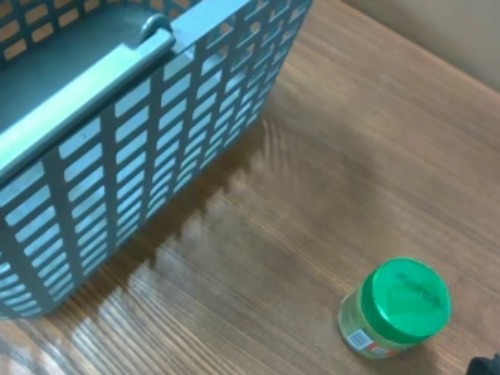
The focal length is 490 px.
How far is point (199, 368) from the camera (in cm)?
41.7
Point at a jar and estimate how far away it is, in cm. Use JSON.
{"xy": [396, 310], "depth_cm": 37.4}
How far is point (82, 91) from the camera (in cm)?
19.0
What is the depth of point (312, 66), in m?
0.614
